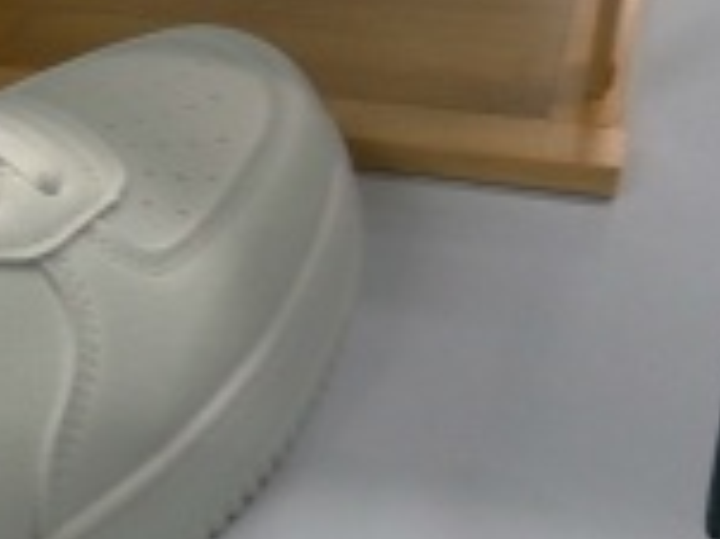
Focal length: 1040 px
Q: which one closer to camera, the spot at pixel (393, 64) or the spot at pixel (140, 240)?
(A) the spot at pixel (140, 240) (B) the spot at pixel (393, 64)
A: (A)
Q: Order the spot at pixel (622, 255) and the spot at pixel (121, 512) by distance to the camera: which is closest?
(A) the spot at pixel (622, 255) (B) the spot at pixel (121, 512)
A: (B)
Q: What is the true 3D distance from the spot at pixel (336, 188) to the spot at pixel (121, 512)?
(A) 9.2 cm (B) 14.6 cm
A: (A)
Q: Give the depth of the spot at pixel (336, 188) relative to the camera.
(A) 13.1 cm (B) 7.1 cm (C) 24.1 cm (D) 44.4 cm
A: (C)
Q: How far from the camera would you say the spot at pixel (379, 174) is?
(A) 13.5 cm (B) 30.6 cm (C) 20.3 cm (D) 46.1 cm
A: (B)
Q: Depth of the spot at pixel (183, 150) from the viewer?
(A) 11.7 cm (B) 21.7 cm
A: (B)
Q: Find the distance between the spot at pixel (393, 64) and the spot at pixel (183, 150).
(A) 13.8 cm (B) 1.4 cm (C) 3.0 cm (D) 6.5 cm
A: (A)
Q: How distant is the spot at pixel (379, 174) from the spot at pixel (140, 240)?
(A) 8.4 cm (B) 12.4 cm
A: (B)
